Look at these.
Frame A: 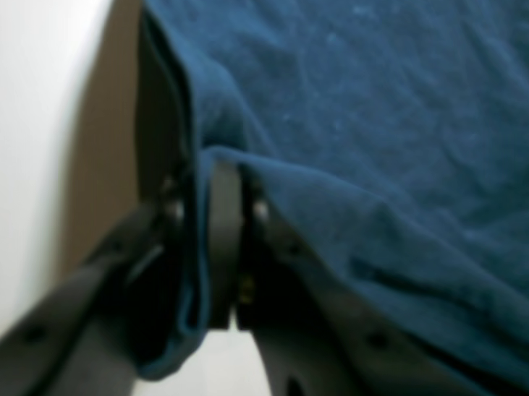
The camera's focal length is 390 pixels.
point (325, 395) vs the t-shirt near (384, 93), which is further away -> The t-shirt near (384, 93)
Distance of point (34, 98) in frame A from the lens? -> Approximately 146 mm
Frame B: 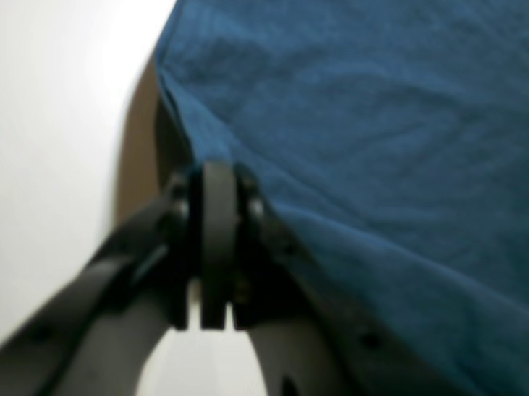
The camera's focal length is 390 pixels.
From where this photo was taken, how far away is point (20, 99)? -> Approximately 151 mm
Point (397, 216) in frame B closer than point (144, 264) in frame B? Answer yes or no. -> No
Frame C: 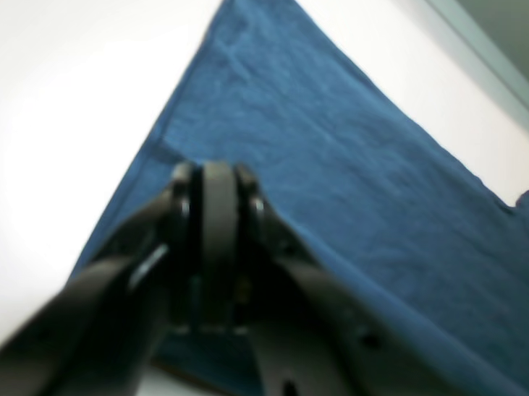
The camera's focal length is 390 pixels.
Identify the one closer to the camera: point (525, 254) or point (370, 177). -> Point (370, 177)
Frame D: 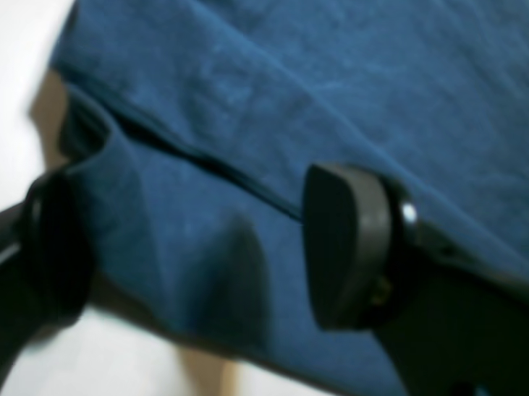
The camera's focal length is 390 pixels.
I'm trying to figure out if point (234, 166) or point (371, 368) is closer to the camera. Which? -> Point (234, 166)
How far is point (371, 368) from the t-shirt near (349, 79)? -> Approximately 127 mm
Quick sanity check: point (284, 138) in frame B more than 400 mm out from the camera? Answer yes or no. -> No
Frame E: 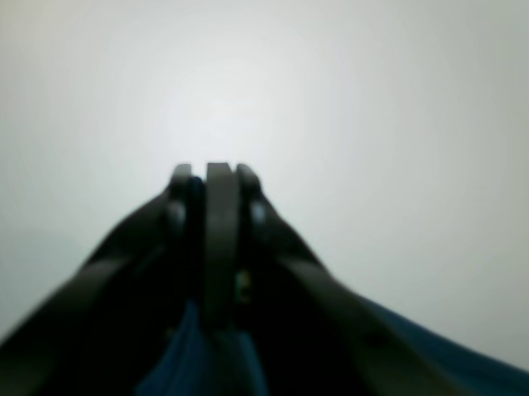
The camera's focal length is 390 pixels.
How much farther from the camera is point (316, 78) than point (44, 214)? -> Approximately 46 mm
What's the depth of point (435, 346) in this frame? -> Approximately 196 mm
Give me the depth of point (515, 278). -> Approximately 214 mm
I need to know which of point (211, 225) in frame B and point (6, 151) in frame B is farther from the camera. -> Point (6, 151) in frame B
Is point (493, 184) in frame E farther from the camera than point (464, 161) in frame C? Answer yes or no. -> No
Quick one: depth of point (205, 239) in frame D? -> Approximately 133 mm
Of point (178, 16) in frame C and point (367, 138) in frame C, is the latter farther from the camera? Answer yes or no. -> Yes
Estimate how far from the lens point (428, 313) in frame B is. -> Approximately 233 mm
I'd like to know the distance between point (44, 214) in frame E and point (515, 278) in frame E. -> Approximately 227 mm
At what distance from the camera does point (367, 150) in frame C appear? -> Approximately 380 mm
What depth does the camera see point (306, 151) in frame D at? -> Approximately 140 mm
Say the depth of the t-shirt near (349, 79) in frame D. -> Approximately 189 mm
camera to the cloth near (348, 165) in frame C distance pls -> Approximately 358 mm
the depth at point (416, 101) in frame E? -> Approximately 216 mm
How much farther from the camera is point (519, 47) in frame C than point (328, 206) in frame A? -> 450 mm
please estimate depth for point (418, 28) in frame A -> Approximately 262 mm
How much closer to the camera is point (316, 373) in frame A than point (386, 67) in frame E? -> 143 mm
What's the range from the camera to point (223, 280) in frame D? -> Approximately 135 mm
